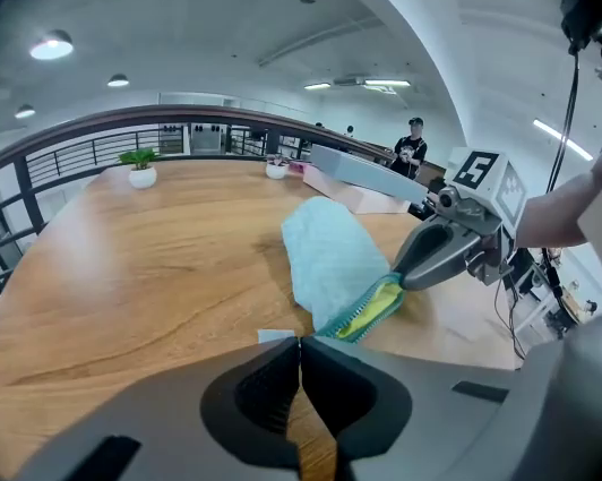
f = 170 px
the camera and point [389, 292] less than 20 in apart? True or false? True
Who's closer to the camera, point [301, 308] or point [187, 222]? Point [301, 308]
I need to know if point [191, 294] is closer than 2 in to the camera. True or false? False
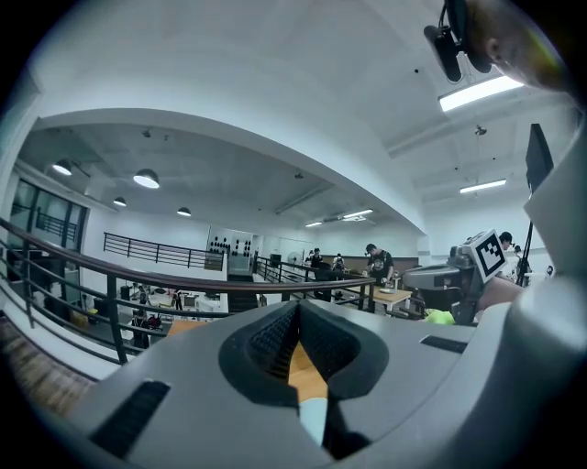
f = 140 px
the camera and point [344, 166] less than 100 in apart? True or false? True
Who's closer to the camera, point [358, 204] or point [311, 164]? Point [311, 164]
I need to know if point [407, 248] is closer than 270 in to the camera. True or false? True
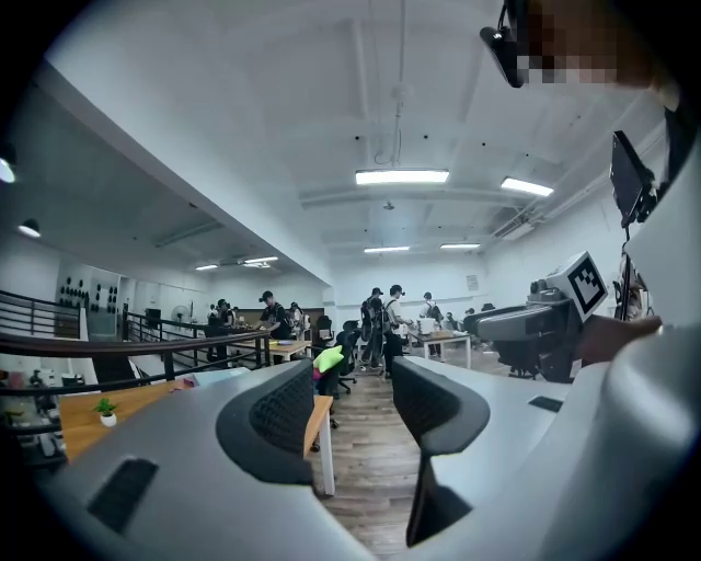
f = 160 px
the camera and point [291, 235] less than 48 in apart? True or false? False
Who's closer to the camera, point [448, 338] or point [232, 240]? Point [448, 338]
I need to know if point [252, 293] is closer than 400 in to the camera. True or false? True
